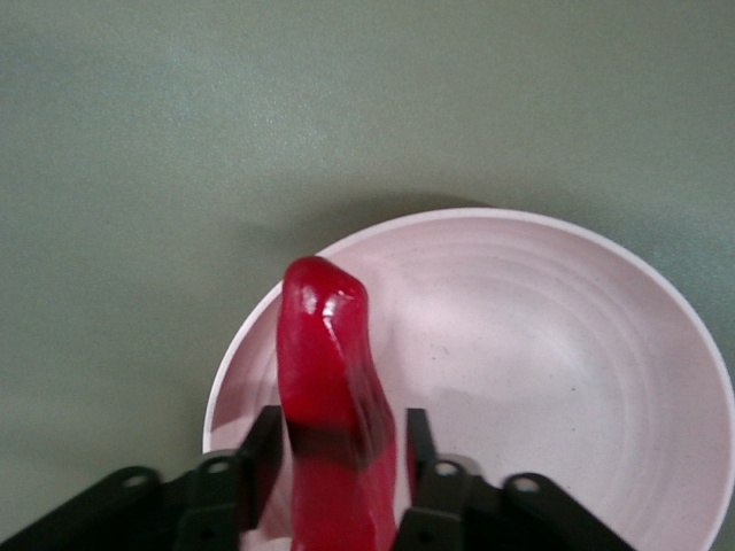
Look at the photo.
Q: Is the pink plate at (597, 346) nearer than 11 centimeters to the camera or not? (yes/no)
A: no
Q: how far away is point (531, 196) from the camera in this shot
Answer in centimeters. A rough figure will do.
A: 17 centimeters
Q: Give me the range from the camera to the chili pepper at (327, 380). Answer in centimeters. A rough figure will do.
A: 13 centimeters
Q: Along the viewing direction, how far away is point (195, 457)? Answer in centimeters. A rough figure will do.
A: 20 centimeters
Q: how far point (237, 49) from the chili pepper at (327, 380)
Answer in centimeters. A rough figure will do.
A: 13 centimeters
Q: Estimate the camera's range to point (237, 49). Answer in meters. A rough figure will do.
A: 0.16 meters
